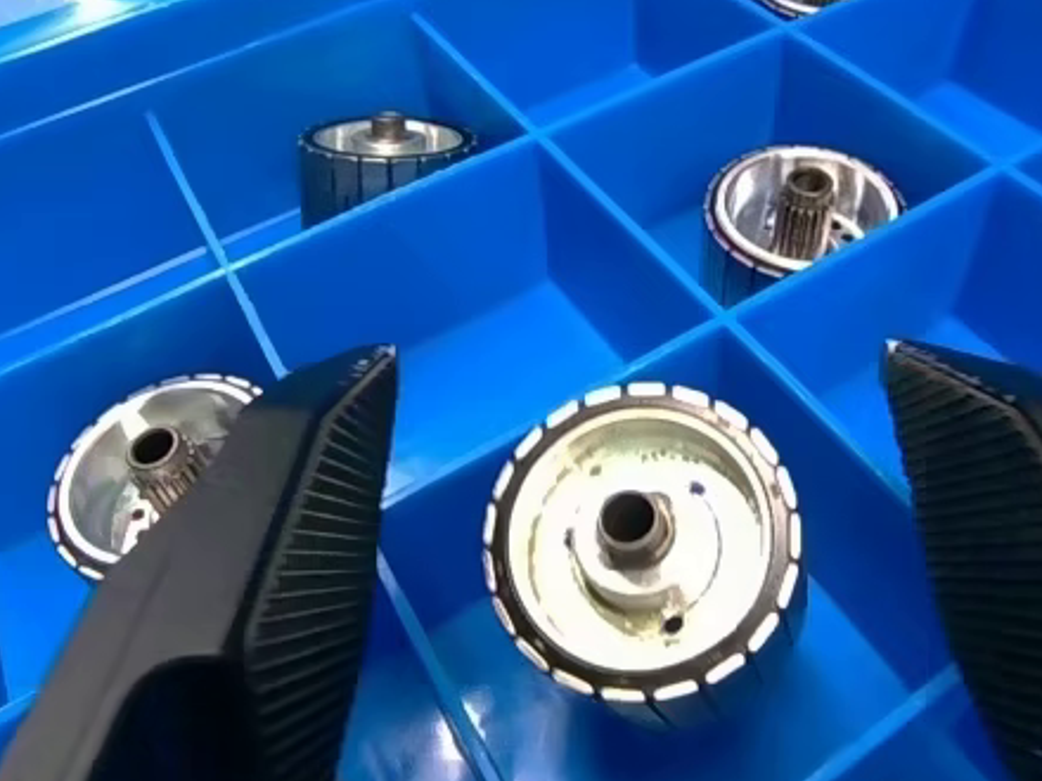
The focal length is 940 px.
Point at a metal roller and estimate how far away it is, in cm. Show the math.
Location: (645, 562)
Edges: (530, 433), (768, 670)
Span in pixels = sqrt((768 - 530)^2 + (670 - 433)^2) = 336 px
True span ≈ 4.0 cm
Distance = focal length * true span / span in pixels = 940 * 4.0 / 336 = 11.2 cm
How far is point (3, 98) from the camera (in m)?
0.155
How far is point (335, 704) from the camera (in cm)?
7.4
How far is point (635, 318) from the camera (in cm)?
16.5
